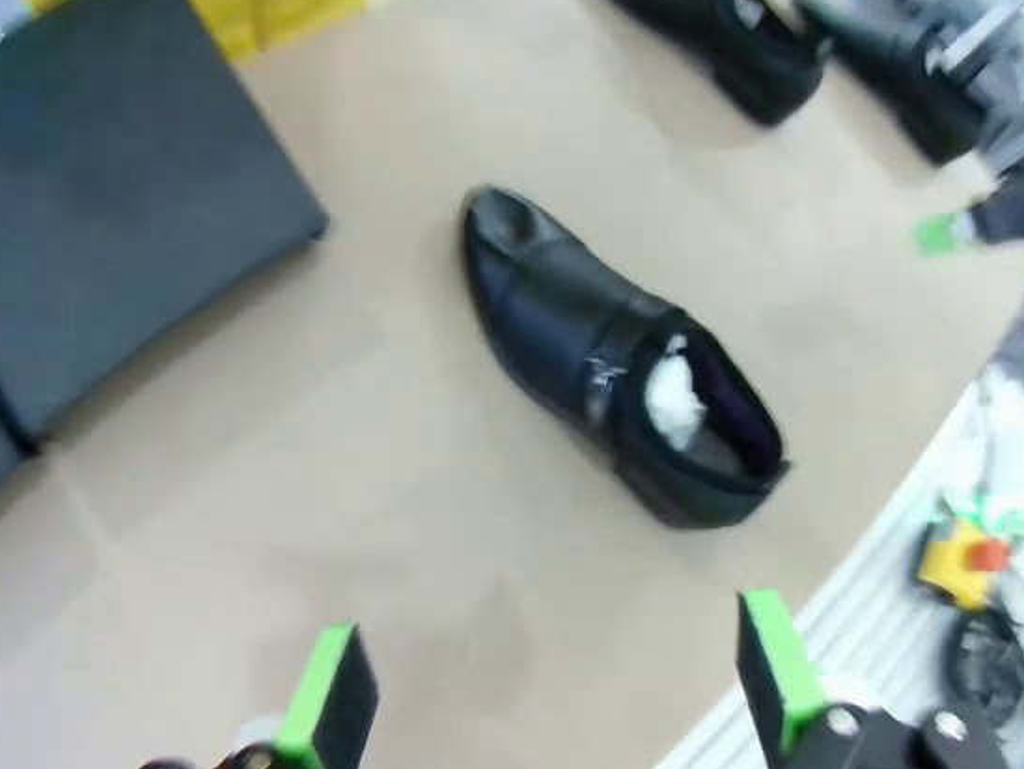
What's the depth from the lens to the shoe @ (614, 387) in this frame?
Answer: Approx. 37.6 cm
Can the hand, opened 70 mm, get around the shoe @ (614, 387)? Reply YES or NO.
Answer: NO
